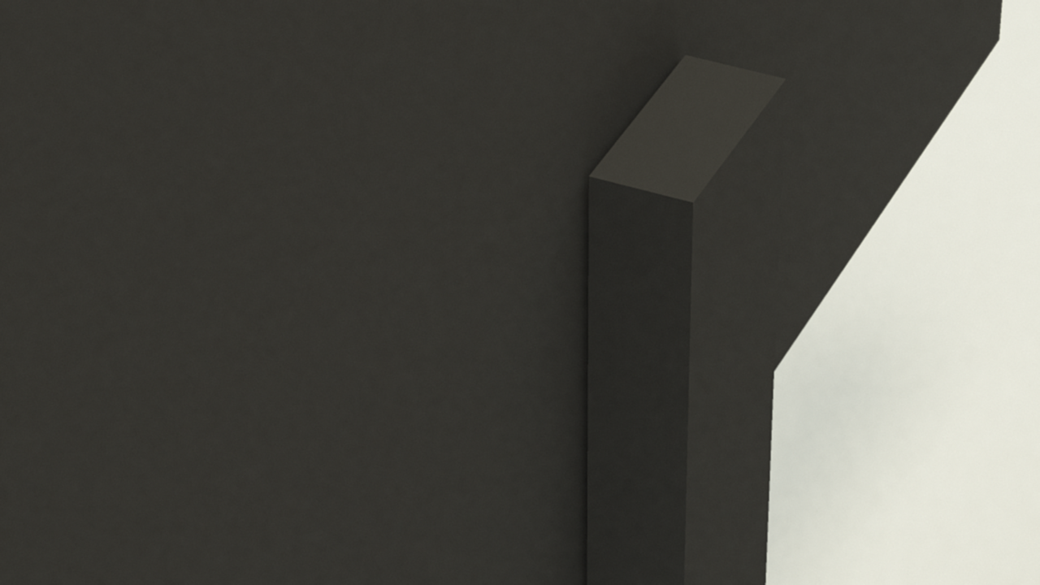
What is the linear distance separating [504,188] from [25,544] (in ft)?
0.637

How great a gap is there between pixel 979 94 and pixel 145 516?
752 mm

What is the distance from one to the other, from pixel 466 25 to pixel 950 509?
47.1 centimetres

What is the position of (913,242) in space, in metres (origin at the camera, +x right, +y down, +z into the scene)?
(0.134, -0.017, 1.321)

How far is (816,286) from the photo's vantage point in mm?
1049

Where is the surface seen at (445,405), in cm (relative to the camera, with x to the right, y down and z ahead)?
(-1.6, 2.4, 81.3)

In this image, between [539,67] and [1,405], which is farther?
[539,67]

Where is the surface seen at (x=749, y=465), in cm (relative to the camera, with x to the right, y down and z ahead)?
(5.6, 4.2, 93.7)

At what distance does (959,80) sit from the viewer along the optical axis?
1.134m

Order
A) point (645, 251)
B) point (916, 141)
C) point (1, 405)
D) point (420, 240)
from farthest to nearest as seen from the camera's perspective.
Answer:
point (916, 141), point (645, 251), point (420, 240), point (1, 405)

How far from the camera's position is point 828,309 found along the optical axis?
1.290 meters

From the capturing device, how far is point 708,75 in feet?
2.916

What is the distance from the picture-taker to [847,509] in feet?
3.951

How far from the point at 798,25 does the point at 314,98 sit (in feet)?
0.939

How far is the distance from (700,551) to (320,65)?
24.3cm

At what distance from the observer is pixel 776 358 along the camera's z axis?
1030 mm

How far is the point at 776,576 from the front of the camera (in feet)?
3.866

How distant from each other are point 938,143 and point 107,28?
77.1 centimetres

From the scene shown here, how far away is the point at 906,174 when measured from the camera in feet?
3.626

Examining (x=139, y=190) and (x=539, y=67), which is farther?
(x=539, y=67)

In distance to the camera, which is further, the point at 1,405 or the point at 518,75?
the point at 518,75

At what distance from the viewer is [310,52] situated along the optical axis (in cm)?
70.7

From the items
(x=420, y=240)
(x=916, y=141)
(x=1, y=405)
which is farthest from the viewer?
(x=916, y=141)
